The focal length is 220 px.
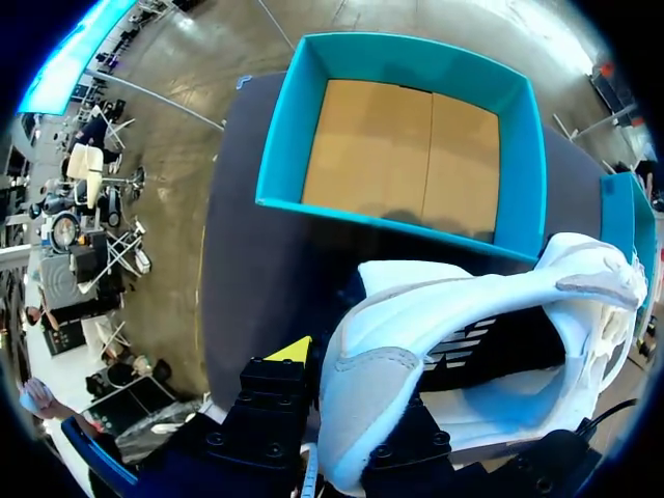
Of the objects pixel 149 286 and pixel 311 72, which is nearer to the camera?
pixel 311 72

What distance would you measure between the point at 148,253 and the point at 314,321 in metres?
2.140

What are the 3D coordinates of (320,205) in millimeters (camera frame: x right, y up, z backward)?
(-17, 84, -379)

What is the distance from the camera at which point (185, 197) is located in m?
1.439

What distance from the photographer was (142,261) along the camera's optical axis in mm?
1570

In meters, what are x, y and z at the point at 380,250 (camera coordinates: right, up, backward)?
(0.086, 0.006, -0.367)

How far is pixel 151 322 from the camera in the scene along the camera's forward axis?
5.686 feet

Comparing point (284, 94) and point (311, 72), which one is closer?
point (284, 94)

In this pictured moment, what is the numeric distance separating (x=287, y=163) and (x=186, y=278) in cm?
166.1

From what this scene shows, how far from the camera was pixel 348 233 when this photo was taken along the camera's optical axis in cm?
37.7

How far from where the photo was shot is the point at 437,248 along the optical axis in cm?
34.3

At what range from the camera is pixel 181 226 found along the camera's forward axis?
4.830 feet

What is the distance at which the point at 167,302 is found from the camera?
160.3 centimetres

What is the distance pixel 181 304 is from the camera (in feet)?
5.090

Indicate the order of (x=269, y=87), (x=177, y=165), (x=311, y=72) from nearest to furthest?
(x=311, y=72) → (x=269, y=87) → (x=177, y=165)

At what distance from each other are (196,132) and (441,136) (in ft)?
6.149

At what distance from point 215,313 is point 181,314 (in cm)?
155.8

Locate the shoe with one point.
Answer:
(375, 384)
